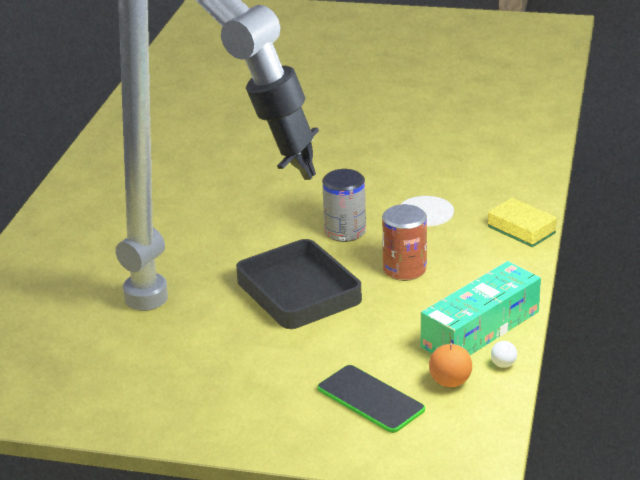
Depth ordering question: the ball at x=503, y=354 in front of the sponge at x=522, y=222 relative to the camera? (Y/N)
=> Y
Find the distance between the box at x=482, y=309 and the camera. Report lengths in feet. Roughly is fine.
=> 7 feet
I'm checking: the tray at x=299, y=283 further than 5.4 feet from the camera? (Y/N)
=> Y
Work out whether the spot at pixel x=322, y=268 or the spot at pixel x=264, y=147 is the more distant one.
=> the spot at pixel x=264, y=147
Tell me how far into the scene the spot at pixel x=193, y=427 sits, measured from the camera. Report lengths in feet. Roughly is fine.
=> 7 feet
